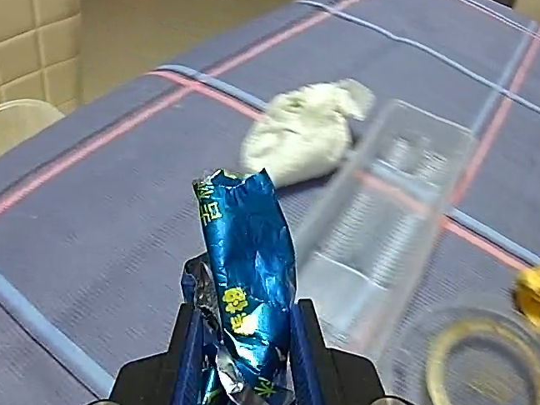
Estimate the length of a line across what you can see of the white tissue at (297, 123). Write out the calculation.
Actual span ≈ 4.6 cm
Edge pixels: (268, 104), (343, 154)
Span in the image = √((343 - 268)² + (154 - 104)²) = 90 px
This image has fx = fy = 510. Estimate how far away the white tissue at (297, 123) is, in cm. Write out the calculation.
Depth = focal length · actual span / span in the image = 510 · 4.6 / 90 = 26.1 cm
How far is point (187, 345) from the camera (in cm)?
9.7
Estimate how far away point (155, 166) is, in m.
0.251
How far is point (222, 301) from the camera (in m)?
0.116
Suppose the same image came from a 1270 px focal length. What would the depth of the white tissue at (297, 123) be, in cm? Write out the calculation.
Depth = focal length · actual span / span in the image = 1270 · 4.6 / 90 = 64.9 cm
